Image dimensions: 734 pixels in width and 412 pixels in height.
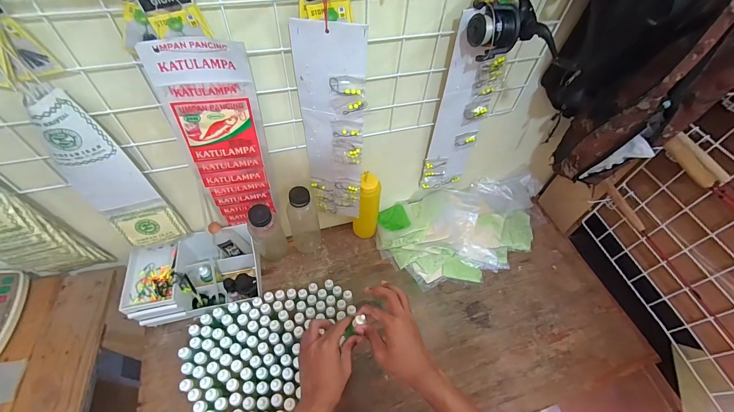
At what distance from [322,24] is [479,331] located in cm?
63.1

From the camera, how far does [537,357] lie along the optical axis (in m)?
0.638

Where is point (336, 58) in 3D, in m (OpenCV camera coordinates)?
(-0.040, -0.196, 0.420)

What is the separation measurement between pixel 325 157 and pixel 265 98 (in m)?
0.139

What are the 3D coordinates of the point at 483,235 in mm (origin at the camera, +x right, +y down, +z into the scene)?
(281, 71, 763)

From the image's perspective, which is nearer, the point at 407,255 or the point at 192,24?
the point at 192,24

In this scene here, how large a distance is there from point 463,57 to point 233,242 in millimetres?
557

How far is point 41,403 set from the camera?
0.481 meters

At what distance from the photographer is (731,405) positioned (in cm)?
57.8

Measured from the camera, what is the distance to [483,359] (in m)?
0.636

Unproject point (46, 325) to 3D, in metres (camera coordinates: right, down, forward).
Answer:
(-0.559, 0.209, 0.552)

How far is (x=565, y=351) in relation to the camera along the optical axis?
0.651 meters

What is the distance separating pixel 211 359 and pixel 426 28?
657 mm

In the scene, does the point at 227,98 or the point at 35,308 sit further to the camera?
the point at 35,308

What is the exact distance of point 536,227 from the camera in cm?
83.3

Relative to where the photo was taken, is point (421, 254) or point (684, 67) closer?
point (684, 67)

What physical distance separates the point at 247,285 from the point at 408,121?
18.04 inches

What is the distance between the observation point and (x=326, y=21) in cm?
38.8

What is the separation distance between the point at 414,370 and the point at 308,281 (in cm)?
33.9

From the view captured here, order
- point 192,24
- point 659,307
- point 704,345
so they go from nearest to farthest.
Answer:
1. point 192,24
2. point 704,345
3. point 659,307

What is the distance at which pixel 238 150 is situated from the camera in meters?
0.487

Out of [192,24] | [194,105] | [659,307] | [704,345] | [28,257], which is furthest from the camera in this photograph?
[659,307]

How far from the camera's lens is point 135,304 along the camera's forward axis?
22.28 inches
